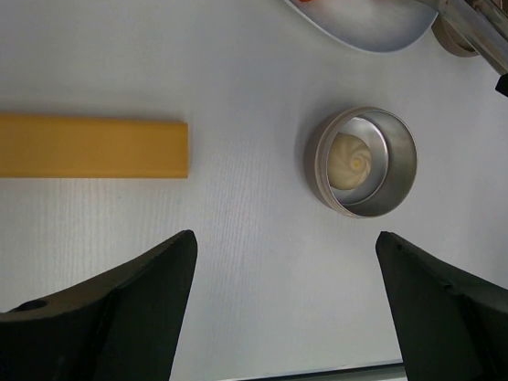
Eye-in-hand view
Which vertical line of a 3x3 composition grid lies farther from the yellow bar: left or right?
right

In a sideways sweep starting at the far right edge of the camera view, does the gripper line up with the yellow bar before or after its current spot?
after

